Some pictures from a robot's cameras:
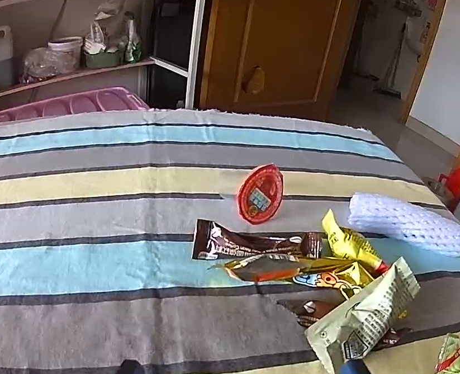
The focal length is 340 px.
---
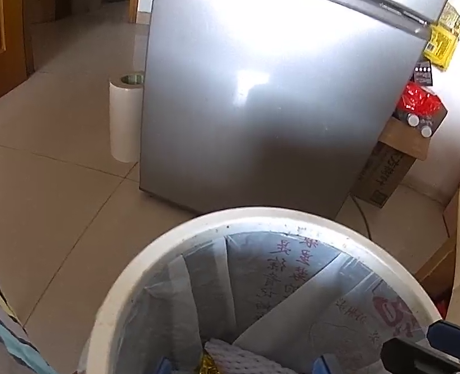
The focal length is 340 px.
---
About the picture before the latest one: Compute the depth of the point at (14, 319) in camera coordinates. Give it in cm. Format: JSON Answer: {"estimate_cm": 16.2}
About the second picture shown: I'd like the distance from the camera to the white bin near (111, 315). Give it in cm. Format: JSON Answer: {"estimate_cm": 16.8}
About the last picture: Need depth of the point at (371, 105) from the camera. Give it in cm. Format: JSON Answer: {"estimate_cm": 57.0}
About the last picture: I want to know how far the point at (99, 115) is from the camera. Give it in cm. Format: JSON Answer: {"estimate_cm": 119.3}
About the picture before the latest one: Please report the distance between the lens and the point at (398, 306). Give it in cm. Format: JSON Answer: {"estimate_cm": 17.1}
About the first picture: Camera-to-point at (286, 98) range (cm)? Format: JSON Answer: {"estimate_cm": 152.2}
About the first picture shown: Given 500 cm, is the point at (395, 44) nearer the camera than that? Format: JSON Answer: {"estimate": true}
